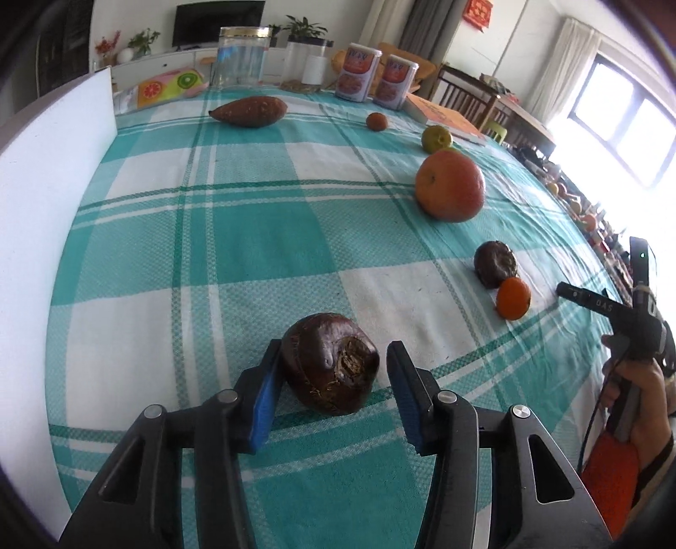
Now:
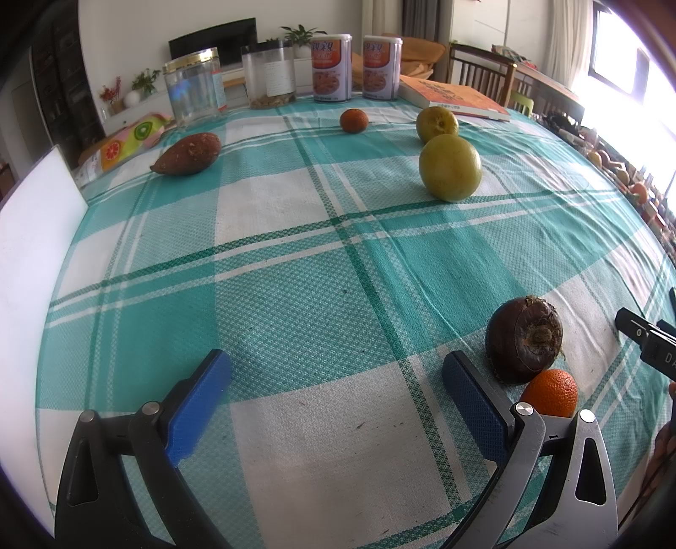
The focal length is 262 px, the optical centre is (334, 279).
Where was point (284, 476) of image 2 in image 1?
[384, 317]
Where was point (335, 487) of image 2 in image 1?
[415, 324]
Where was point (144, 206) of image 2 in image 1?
[209, 141]
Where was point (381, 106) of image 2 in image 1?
[389, 114]
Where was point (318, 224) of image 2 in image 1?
[370, 183]
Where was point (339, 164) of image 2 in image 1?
[372, 150]
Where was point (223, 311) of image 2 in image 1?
[320, 218]
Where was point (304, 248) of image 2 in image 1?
[365, 194]
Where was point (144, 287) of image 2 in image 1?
[238, 195]
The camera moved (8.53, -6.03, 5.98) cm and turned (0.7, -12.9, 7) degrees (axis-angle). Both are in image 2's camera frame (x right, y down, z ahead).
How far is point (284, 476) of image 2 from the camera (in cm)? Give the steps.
Same point in image 1: (384, 317)
Lens distortion: too large to triangulate
Depth by eye ≈ 8.1 cm
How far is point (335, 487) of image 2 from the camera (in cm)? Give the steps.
Same point in image 1: (415, 324)
Lens distortion: too large to triangulate
Depth by eye ≈ 7.9 cm
